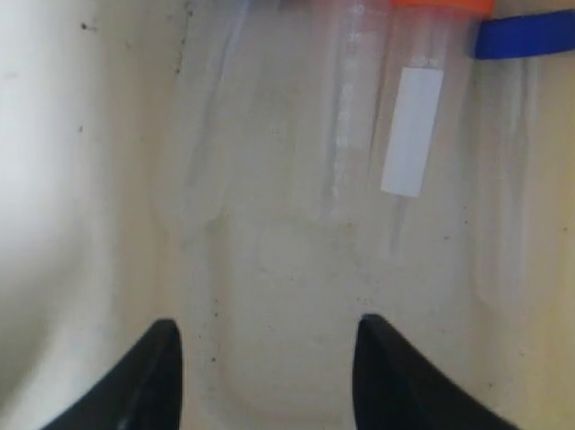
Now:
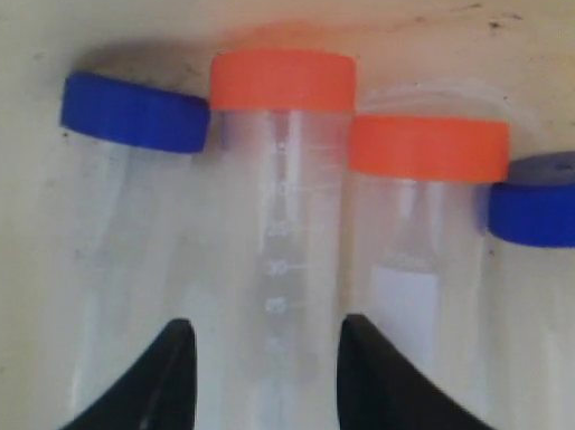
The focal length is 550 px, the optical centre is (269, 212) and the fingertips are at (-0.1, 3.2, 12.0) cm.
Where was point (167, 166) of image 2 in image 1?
[261, 5]
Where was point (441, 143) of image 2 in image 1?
out of view
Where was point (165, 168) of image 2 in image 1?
[259, 6]
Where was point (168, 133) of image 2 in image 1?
out of view
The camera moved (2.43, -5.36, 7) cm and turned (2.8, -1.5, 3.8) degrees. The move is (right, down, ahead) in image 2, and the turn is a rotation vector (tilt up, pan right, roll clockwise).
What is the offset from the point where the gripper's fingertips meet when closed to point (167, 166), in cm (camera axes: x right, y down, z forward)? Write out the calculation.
Same point in image 1: (261, 5)
Lens distortion: small
Corrected for the turn = (261, 5) rotated by (-2.8, 1.5, -3.8) degrees = (263, 36)
Shift in y = 36 - 166 = -130 px
Pixels from centre = 36 - 212 = -176 px
Depth = (focal length * move down - pixels from centre * move ahead) / shift = (550 * (-5.36) - (-176) * 7) / (-130) = (-2948 - (-1232)) / (-130) = -1716 / (-130) = 13.2 cm
Right of the camera = (x - centre x) * depth / focal length = (167 - 269) * 13.2 / 550 = -2.4 cm
Down from the camera = (y - centre y) * depth / focal length = (166 - 212) * 13.2 / 550 = -1.1 cm
Offset = (right, down, depth) - fingertips = (-2.4, -1.1, 13.2) - (-0.1, 3.2, 12.0) = (-2.3, -4.3, 1.2) cm
Between the fingers? no
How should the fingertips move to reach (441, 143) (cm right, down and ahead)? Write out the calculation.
Same point in image 1: out of view, so can't triangulate
Depth ≈ 11.3 cm
Right of the camera = (x - centre x) * depth / focal length = (441 - 269) * 11.3 / 550 = 3.5 cm
Down from the camera = (y - centre y) * depth / focal length = (143 - 212) * 11.3 / 550 = -1.4 cm
Offset = (right, down, depth) - fingertips = (3.5, -1.4, 11.3) - (-0.1, 3.2, 12.0) = (3.6, -4.6, -0.7) cm
Between the fingers? no
